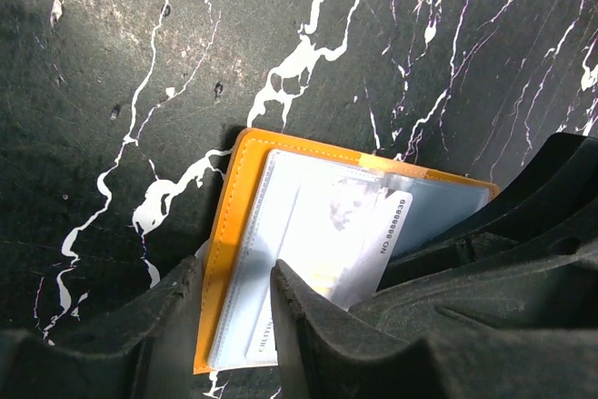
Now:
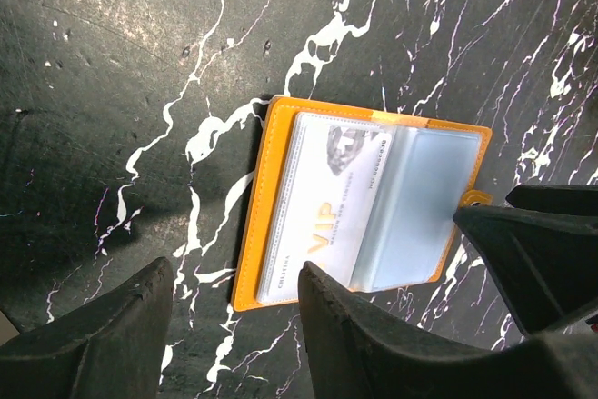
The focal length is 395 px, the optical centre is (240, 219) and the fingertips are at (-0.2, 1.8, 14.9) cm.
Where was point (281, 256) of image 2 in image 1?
[263, 320]
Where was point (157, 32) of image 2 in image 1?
[74, 95]
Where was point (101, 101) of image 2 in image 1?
[16, 185]
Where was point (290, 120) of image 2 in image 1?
[261, 159]
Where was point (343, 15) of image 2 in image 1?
[312, 38]
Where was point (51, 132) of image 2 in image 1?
out of view
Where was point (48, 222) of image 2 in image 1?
out of view
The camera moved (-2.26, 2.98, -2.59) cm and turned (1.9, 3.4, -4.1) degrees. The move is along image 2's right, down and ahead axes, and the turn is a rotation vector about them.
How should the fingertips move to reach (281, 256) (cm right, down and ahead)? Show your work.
In image 1: (263, 320)
Lens distortion: small
With the camera's turn undone = (263, 320) rotated by (-1.9, -3.4, 4.1) degrees = (232, 335)
Disparity in y = 335 − 256 = 79 px
Pixels from centre = 335 − 219 = 116 px
Depth = (focal length × move down − pixels from centre × move ahead) ÷ disparity = (395 × 2.98 − 116 × (-2.59)) ÷ 79 = (1177.1 − (-300.44)) ÷ 79 = 1477.54 ÷ 79 = 18.7 cm
Right of the camera = (x − centre x) × depth ÷ focal length = (281 − 240) × 18.7 ÷ 395 = 1.9 cm
Down from the camera = (y − centre y) × depth ÷ focal length = (256 − 219) × 18.7 ÷ 395 = 1.8 cm
Offset = (right, down, depth) − fingertips = (1.9, 1.8, 18.7) − (-0.2, 1.8, 14.9) = (2.1, 0.0, 3.8) cm
If I closed now, would that point be between the fingertips? no
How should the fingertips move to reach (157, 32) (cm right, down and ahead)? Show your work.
In image 1: (74, 95)
Lens distortion: small
With the camera's turn undone = (74, 95) rotated by (-1.9, -3.4, 4.1) degrees = (57, 94)
Disparity in x = 57 − 157 = -100 px
Pixels from centre = 57 − 240 = -183 px
Depth = (focal length × move right − pixels from centre × move ahead) ÷ disparity = (395 × (-2.26) − (-183) × (-2.59)) ÷ (-100) = (-892.7 − 473.97) ÷ (-100) = -1366.67 ÷ (-100) = 13.7 cm
Right of the camera = (x − centre x) × depth ÷ focal length = (157 − 240) × 13.7 ÷ 395 = -2.9 cm
Down from the camera = (y − centre y) × depth ÷ focal length = (32 − 219) × 13.7 ÷ 395 = -6.5 cm
Offset = (right, down, depth) − fingertips = (-2.9, -6.5, 13.7) − (-0.2, 1.8, 14.9) = (-2.7, -8.3, -1.2) cm
If I closed now, would that point be between the fingertips? no
